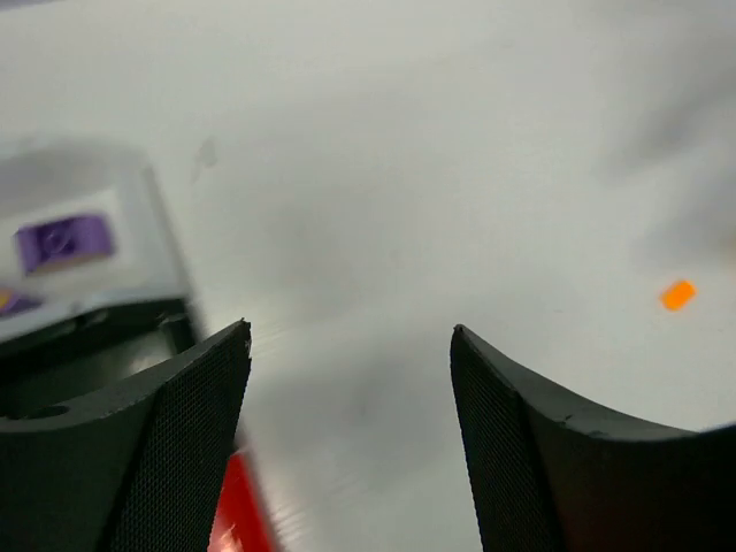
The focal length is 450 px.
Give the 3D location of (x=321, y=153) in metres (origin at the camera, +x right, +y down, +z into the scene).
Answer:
(-0.041, -0.113, 0.407)

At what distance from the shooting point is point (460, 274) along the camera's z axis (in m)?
0.41

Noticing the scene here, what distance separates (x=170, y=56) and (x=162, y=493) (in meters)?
0.41

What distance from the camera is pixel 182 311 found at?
0.33 m

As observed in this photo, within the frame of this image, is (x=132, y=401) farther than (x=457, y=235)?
No

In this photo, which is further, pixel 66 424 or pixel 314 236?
pixel 314 236

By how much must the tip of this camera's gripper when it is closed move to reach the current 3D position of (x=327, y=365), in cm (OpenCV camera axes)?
(-2.7, 5.4, 22.5)

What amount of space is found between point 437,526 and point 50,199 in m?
0.41

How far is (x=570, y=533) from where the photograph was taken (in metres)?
0.07

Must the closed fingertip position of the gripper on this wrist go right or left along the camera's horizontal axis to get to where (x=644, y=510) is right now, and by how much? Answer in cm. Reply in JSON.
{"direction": "right", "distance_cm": 3.8}

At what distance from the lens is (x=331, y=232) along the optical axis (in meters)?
0.40

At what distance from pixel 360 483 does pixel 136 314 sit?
0.706ft

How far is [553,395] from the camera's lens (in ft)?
0.29

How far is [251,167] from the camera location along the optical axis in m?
0.39

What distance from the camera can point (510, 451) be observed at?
88 mm

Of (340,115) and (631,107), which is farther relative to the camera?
(631,107)

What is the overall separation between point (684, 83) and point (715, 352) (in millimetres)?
303

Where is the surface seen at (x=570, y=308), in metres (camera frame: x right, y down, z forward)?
(0.195, 0.029, 0.427)

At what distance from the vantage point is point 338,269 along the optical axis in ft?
1.28

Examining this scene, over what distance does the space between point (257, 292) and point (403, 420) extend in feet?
0.53

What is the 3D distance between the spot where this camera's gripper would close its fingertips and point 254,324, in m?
0.24

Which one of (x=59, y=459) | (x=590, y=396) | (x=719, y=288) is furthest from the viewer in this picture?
(x=719, y=288)

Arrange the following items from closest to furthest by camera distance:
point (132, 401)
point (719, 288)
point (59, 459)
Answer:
point (59, 459) < point (132, 401) < point (719, 288)

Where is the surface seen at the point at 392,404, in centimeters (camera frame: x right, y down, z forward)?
(2.2, 10.5, 37.9)

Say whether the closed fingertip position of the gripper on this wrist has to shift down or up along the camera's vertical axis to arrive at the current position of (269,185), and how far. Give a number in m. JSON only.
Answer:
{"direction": "up", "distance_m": 0.099}

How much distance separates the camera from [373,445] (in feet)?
1.21

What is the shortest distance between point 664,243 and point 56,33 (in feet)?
1.99
